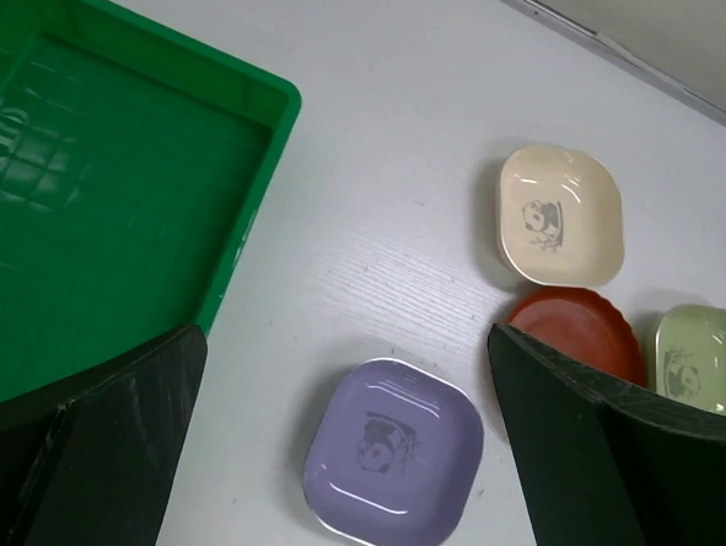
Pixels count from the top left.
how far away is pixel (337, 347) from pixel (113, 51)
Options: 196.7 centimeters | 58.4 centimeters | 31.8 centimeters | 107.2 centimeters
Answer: 31.8 centimeters
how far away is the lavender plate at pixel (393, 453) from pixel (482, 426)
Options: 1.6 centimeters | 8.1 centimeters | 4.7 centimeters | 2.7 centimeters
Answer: 8.1 centimeters
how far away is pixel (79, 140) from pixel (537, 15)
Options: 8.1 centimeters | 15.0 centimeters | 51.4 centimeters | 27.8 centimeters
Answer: 51.4 centimeters
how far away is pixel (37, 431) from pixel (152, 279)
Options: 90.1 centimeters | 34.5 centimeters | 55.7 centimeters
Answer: 34.5 centimeters
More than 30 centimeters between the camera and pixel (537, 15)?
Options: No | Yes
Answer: Yes
